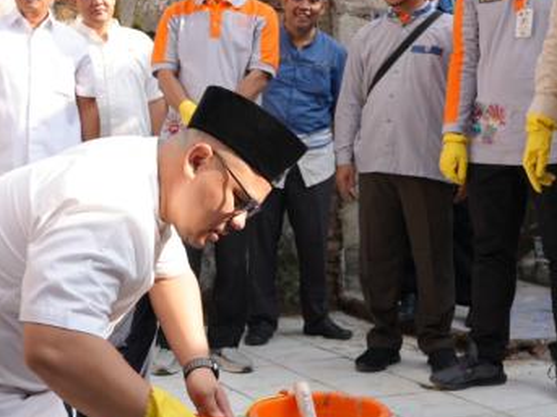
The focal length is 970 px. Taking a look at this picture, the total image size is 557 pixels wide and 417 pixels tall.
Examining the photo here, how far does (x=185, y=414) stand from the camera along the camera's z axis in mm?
1852

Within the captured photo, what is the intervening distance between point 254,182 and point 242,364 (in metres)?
2.44

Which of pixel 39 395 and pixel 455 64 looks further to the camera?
pixel 455 64

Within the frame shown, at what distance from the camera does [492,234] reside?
12.7ft

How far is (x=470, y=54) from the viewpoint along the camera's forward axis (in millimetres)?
4053

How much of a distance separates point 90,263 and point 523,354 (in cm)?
318

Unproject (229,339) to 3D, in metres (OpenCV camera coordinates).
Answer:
(-0.23, 0.60, 4.47)

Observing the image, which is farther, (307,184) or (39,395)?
(307,184)

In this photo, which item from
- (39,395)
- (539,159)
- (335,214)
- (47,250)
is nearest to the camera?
(47,250)

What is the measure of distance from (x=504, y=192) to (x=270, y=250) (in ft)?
4.45

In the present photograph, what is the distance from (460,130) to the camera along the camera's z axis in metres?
3.96

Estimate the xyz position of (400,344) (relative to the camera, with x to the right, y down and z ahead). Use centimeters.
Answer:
(54, 60, 435)

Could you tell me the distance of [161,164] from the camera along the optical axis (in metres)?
2.00

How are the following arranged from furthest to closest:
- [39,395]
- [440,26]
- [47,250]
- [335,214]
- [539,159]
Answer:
[335,214] → [440,26] → [539,159] → [39,395] → [47,250]

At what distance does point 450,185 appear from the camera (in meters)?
4.28

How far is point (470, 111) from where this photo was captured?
4006mm

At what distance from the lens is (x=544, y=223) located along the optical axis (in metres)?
3.75

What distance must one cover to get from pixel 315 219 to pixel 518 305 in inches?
54.9

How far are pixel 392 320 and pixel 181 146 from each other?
252cm

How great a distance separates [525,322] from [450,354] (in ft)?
3.75

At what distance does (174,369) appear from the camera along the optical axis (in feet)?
14.3

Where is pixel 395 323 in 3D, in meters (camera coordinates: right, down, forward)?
(0.51, 0.51, 4.33)

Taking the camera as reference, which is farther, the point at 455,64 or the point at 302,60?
the point at 302,60
